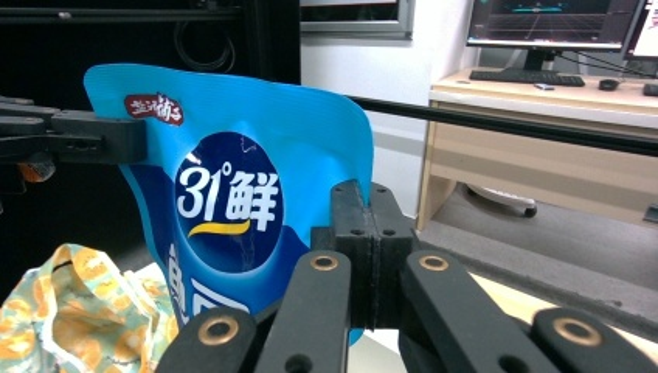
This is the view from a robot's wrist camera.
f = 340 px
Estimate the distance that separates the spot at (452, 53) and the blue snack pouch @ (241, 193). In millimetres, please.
roughly 1616 mm

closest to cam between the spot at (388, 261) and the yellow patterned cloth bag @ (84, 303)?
Going with the spot at (388, 261).

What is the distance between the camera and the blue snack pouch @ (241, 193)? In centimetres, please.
Around 16.6 cm.

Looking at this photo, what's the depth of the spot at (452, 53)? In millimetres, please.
The spot at (452, 53) sits about 1533 mm away.

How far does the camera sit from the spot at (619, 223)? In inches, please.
Looks like 69.8 in.

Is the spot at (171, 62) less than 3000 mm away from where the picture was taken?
Yes

